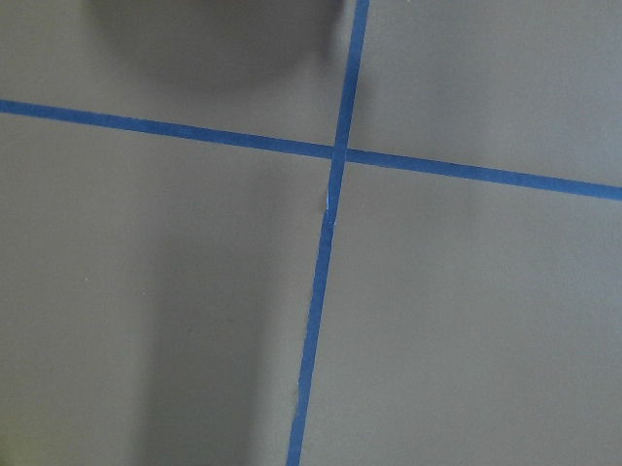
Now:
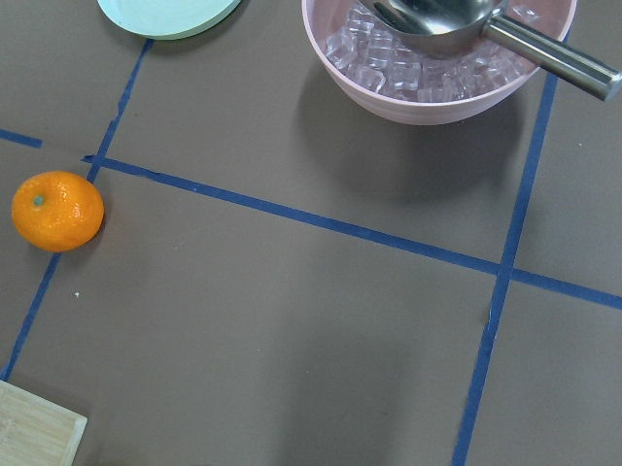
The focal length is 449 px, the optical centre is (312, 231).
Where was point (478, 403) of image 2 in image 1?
[323, 293]
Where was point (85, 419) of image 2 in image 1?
out of view
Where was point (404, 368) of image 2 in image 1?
[246, 271]
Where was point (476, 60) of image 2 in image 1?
out of view
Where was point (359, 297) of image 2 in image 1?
[189, 204]
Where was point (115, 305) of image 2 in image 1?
out of view
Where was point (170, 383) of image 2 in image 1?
out of view
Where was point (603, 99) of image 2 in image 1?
out of view
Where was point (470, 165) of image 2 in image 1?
[293, 37]
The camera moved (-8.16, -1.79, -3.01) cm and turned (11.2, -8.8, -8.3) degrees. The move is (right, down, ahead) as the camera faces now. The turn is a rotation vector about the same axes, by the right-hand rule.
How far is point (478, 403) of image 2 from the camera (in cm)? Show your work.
In image 1: (323, 293)
Lens distortion: small
Corrected for the turn = (323, 293) rotated by (-11.2, 8.8, 8.3) degrees = (379, 394)
Parallax in x = 379 - 478 = -99 px
Pixels from centre = 379 - 312 = 67 px
Depth = (focal length * move right - pixels from centre * move ahead) / parallax = (449 * (-8.16) - 67 * (-3.01)) / (-99) = (-3663.84 - (-201.67)) / (-99) = -3462.17 / (-99) = 35.0 cm
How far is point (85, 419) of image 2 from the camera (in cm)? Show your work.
In image 1: out of view, so can't triangulate
Depth by eye ≈ 39.5 cm
